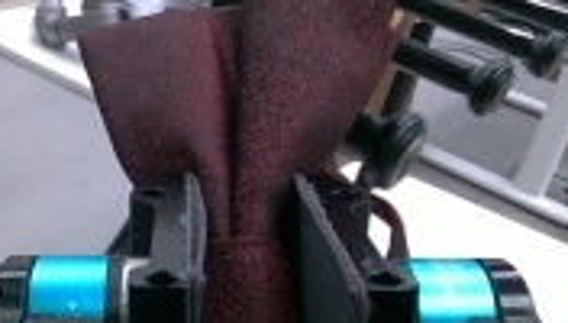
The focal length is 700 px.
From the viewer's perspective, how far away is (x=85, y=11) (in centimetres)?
225.6

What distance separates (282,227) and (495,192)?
79.28 inches

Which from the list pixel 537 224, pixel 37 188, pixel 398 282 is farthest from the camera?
pixel 537 224

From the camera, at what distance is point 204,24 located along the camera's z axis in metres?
0.132

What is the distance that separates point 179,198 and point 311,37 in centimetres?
4.4

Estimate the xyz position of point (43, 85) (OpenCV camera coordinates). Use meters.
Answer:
(-0.752, -0.239, 2.124)

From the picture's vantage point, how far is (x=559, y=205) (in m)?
1.983

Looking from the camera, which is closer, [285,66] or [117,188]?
[285,66]

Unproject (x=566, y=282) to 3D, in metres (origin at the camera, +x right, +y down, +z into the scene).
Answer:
(0.180, 0.079, 0.480)

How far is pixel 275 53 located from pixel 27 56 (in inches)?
89.85

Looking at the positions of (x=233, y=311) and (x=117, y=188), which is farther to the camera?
(x=117, y=188)

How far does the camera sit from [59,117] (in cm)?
194.0

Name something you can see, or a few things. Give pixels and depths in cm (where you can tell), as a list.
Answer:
- rack (498, 27)
- dark red necktie (237, 79): 12.9 cm

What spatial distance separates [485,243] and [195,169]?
1.370 ft

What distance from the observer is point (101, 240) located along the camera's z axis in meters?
1.474

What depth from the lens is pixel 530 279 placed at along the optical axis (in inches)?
18.77

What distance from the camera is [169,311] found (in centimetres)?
7.6

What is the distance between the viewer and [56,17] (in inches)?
90.31
